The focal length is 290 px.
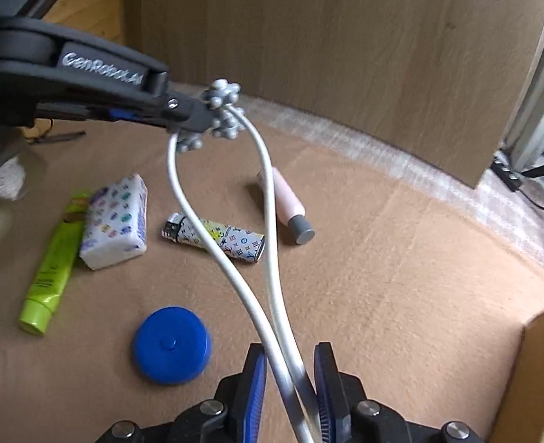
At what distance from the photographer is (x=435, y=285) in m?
0.192

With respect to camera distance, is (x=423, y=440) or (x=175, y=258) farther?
(x=175, y=258)

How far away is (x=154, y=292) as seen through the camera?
0.200 m

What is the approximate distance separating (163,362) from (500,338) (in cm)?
24.4

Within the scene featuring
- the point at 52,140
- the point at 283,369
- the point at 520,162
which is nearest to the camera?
the point at 283,369

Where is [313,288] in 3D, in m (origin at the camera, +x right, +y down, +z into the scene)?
(0.028, 0.046, 0.196)

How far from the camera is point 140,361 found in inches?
6.13

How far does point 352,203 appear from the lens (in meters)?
0.244

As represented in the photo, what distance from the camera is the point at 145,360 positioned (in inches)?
6.14

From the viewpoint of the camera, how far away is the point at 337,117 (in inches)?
12.69

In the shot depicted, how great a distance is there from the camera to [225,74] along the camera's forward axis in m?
0.379

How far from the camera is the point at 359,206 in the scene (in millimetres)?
241

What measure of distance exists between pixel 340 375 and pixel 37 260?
29.9cm

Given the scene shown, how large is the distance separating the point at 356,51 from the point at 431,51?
78mm

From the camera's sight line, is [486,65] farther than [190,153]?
No

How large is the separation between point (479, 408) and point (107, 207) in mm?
322

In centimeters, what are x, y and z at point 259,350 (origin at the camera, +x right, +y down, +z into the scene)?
(-0.5, 4.8, 10.3)

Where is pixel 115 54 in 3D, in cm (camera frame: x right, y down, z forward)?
(-6.8, -7.7, 10.1)

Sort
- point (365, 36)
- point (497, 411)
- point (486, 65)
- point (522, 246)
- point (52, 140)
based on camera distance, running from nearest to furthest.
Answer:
1. point (497, 411)
2. point (486, 65)
3. point (522, 246)
4. point (365, 36)
5. point (52, 140)

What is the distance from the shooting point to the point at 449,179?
0.882 feet

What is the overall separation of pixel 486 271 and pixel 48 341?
37.4 cm

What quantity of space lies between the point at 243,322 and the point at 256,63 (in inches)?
12.42
